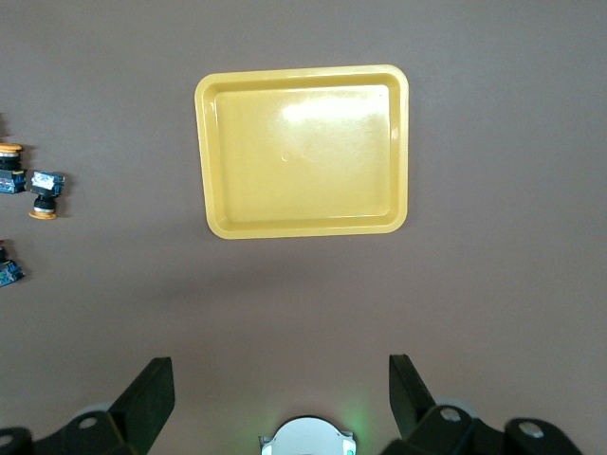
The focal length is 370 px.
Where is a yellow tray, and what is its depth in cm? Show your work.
Pixel: (304, 146)
Edge pixels: (201, 156), (407, 147)
Span in the image = √((407 - 201)² + (156 - 147)²) = 206 px
Actual span ≈ 32.9 cm
Depth = focal length × actual span / span in the image = 370 × 32.9 / 206 = 59.1 cm
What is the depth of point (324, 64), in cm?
57.9
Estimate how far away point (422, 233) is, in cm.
63.5
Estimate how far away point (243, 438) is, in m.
0.74
